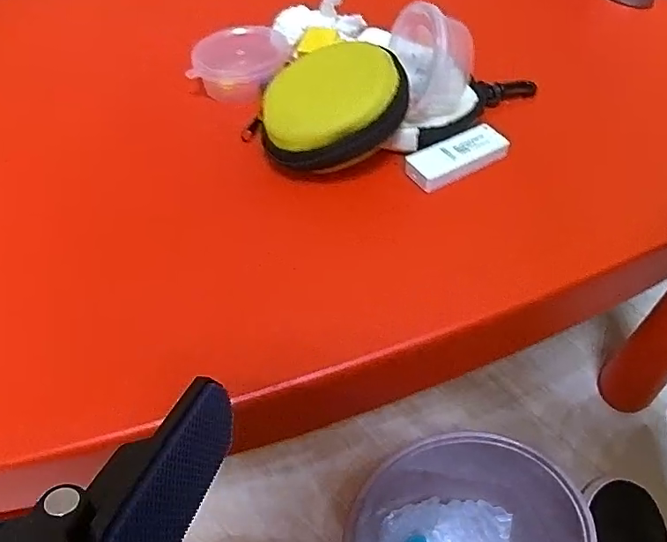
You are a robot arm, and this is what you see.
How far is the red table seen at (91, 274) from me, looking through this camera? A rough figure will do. Roughly 0.23 m.
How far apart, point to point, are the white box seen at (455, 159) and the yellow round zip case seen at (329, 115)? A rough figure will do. Approximately 0.07 m.
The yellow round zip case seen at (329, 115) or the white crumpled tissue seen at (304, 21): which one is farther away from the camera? The white crumpled tissue is more distant.
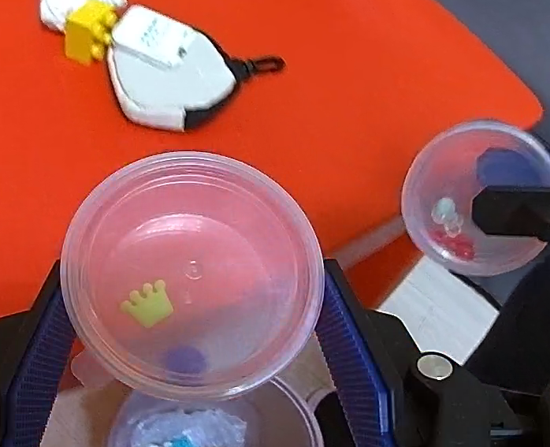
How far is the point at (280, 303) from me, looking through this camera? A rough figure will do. Roughly 0.11 m.
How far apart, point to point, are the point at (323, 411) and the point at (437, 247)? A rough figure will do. Approximately 0.53 m.
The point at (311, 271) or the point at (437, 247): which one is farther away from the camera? The point at (437, 247) is more distant.
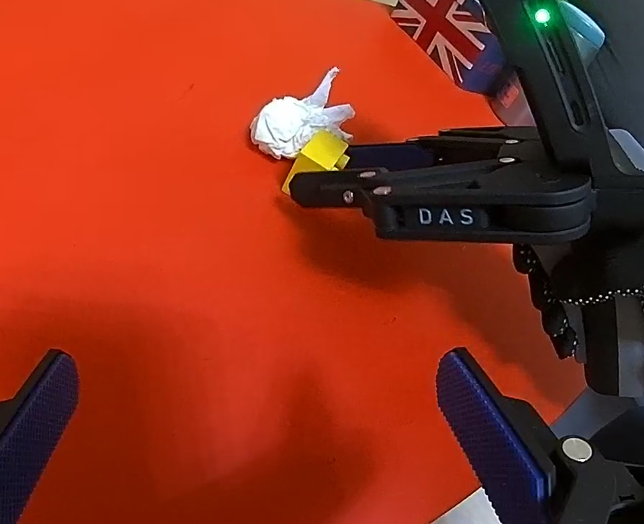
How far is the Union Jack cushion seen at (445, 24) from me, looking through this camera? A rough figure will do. Roughly 0.45 m.
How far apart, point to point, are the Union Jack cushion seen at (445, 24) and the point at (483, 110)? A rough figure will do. Approximately 0.11 m.
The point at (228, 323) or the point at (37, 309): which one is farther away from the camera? The point at (228, 323) is more distant.
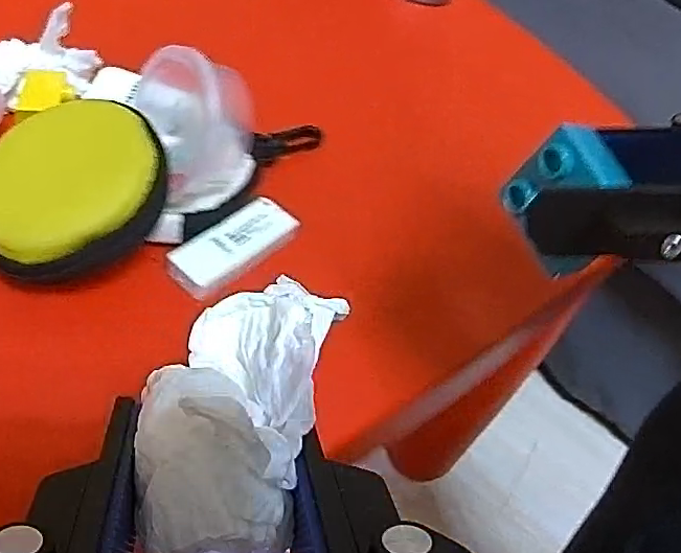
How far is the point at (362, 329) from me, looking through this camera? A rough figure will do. Roughly 0.25 m.
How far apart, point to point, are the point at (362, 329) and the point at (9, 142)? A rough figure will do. Approximately 0.16 m.
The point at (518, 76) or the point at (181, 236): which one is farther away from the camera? The point at (518, 76) is more distant.
